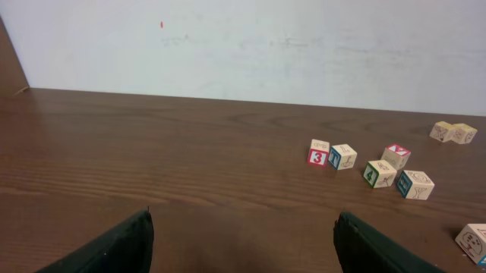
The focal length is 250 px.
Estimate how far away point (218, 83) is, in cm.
61.1
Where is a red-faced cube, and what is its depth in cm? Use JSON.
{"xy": [320, 146], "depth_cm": 40.2}
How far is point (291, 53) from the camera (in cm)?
56.6
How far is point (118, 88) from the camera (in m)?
0.634
